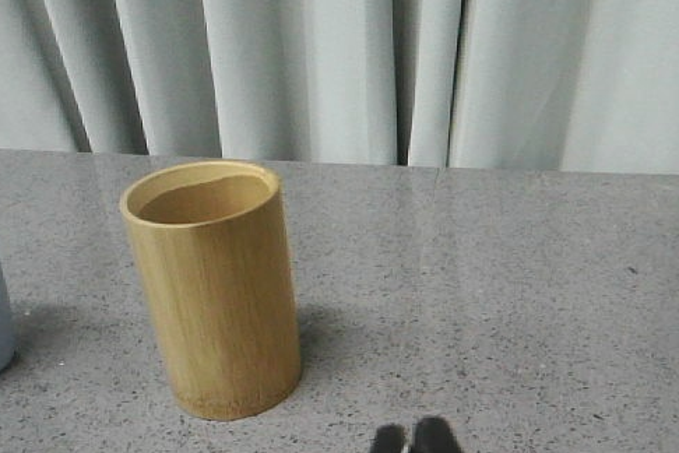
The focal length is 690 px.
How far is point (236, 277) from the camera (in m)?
0.35
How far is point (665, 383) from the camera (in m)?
0.42
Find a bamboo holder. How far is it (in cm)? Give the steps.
Position in the image: (193, 211)
Edges: (196, 162), (227, 420)
Size in pixels = √((227 - 196)² + (420 - 162)²) = 260 px
True size ≈ 14.8 cm
Distance from the camera = focal length · true size / size in pixels = 690 · 14.8 / 260 = 39.3 cm
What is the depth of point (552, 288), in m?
0.51
